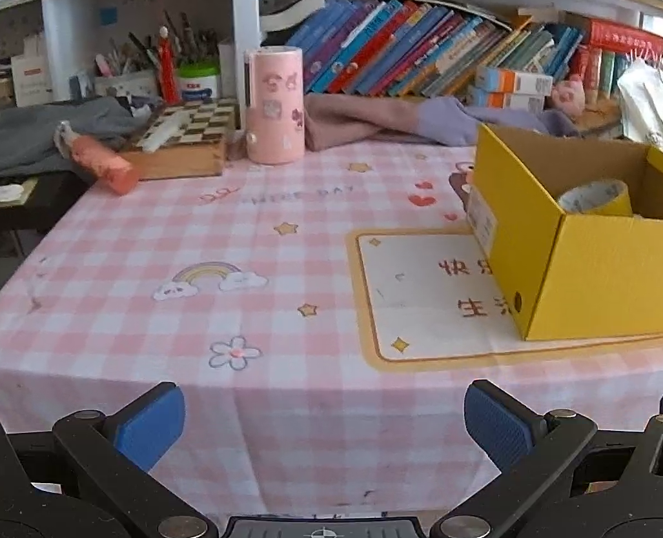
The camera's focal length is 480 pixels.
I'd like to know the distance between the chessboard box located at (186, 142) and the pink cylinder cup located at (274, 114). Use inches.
5 in
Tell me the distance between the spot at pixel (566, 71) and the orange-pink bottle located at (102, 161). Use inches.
34 in
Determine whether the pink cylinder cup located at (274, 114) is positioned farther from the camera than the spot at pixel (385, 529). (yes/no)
yes
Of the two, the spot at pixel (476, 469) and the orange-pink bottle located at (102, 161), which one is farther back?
the orange-pink bottle located at (102, 161)
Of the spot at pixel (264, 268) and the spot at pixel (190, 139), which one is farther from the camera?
the spot at pixel (190, 139)
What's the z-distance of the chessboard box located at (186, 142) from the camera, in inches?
25 in
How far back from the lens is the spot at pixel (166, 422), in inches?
5 in
